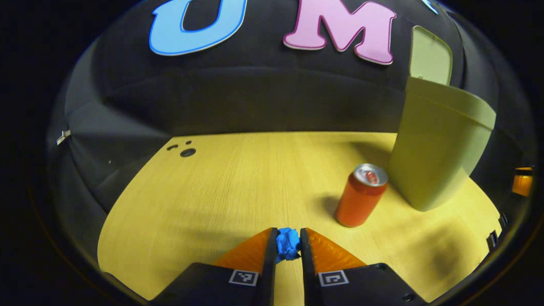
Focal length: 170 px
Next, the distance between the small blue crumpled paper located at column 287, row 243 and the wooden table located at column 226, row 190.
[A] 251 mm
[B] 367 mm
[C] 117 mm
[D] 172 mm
[A] 251 mm
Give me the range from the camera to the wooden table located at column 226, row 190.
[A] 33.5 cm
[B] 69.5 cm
[A] 33.5 cm
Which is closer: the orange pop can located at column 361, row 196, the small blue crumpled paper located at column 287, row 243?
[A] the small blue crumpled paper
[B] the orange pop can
[A] the small blue crumpled paper
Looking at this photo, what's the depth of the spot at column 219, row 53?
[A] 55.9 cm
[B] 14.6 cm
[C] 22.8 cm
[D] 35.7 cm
[D] 35.7 cm
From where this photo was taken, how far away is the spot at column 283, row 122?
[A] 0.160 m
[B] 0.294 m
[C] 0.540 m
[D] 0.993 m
[C] 0.540 m
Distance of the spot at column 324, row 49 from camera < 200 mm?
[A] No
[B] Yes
[A] No
